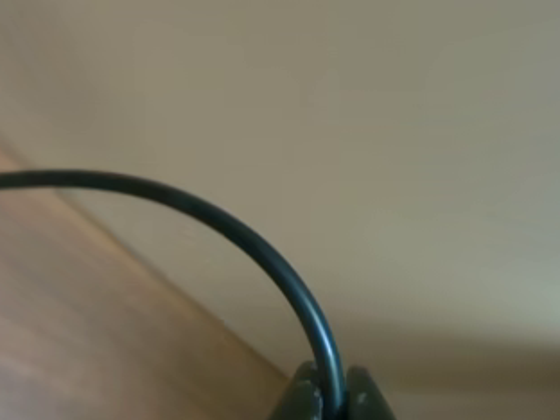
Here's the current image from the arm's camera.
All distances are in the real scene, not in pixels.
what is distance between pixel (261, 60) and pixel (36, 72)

7 inches

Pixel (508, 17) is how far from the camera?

14 inches

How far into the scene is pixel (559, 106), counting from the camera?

17 inches

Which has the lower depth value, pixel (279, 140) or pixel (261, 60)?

pixel (261, 60)

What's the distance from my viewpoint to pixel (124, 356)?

28 inches

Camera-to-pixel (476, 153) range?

19 inches

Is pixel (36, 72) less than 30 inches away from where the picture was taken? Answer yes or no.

yes

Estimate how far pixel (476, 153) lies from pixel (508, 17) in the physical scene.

6 inches

